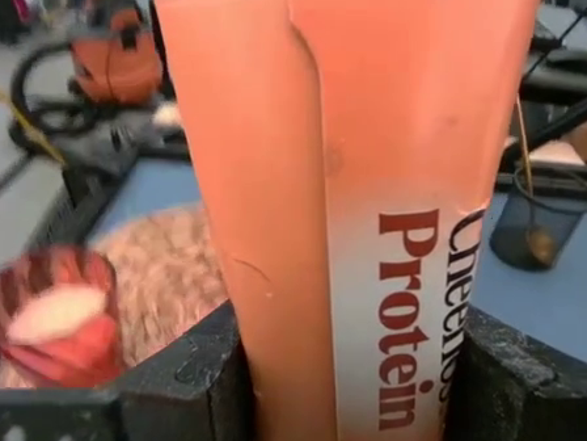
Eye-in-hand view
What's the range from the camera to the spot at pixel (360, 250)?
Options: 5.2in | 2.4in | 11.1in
2.4in

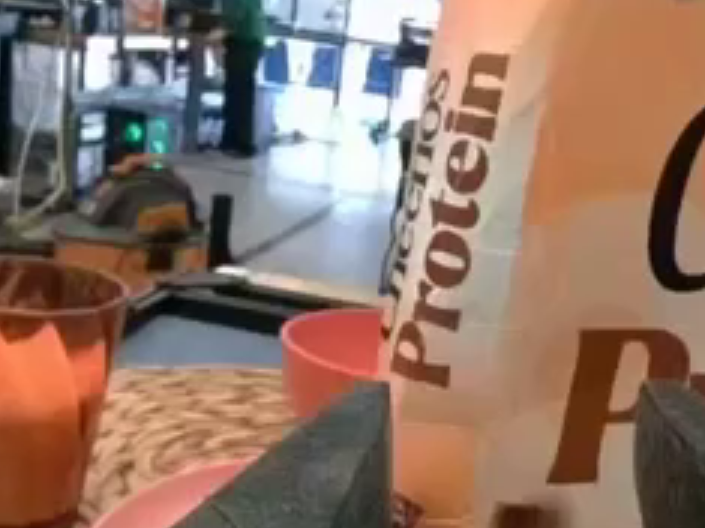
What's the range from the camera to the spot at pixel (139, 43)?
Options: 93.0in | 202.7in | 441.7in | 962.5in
202.7in

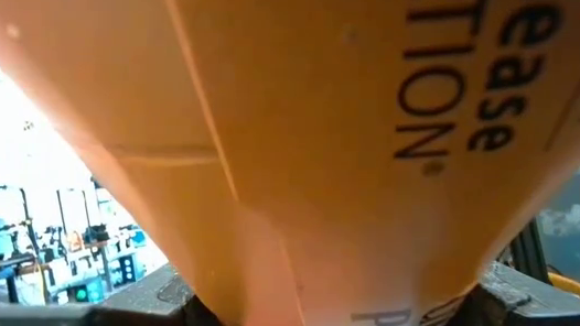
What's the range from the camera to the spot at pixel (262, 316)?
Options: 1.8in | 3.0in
3.0in

